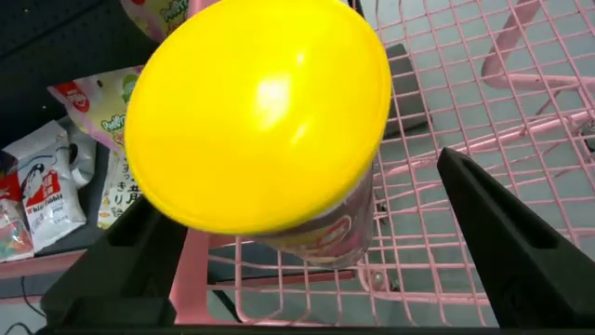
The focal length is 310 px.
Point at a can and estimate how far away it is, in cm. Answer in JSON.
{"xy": [260, 120], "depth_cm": 6.9}
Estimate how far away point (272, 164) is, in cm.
6.6
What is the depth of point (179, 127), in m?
0.075
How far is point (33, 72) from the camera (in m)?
0.526
